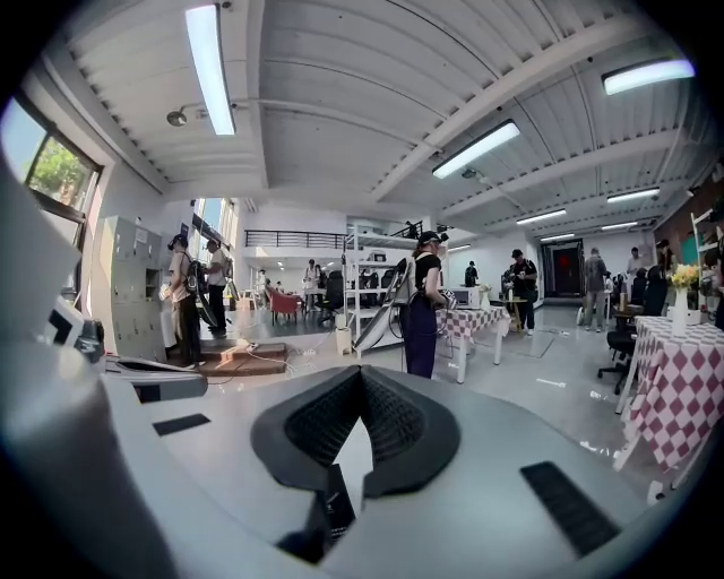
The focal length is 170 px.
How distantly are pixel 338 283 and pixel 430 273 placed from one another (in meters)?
2.675

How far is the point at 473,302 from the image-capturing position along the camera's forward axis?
178.4 centimetres

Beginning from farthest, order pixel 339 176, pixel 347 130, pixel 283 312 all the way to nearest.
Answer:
pixel 283 312
pixel 339 176
pixel 347 130

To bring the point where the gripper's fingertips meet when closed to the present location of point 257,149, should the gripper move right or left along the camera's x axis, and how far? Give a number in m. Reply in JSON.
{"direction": "left", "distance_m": 1.240}

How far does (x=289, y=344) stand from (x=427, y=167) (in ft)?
11.846

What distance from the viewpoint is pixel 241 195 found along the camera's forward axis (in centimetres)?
231.5

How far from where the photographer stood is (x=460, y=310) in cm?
180.4

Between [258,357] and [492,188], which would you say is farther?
[492,188]

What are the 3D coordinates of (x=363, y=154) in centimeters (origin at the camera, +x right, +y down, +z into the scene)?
(0.1, -185.1, 204.7)

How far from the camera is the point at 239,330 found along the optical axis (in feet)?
9.388

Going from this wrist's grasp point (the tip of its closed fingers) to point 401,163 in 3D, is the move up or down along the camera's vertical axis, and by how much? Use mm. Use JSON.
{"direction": "up", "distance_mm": 1884}

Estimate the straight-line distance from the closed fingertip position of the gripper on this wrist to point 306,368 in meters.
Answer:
2.380

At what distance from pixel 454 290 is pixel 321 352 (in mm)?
2195

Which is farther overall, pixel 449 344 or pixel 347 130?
pixel 449 344

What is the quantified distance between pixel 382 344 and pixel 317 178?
9.762ft

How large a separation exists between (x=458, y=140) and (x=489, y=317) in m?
2.235

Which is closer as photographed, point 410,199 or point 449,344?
point 449,344

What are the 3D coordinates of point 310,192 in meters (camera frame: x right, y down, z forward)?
(-0.924, -1.630, 2.690)

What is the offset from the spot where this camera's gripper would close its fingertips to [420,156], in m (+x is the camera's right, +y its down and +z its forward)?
(0.737, -1.729, 1.730)

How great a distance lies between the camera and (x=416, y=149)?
6.057 feet

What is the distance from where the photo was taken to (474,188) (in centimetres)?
273.1

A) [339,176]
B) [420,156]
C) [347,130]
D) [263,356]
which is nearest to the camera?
[347,130]

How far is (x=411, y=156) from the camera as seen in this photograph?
1977 mm

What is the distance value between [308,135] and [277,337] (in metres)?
2.941

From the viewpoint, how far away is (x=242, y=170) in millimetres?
2020

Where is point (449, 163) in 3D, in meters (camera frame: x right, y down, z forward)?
(1.040, -1.489, 1.678)

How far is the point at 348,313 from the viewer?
3.010 m
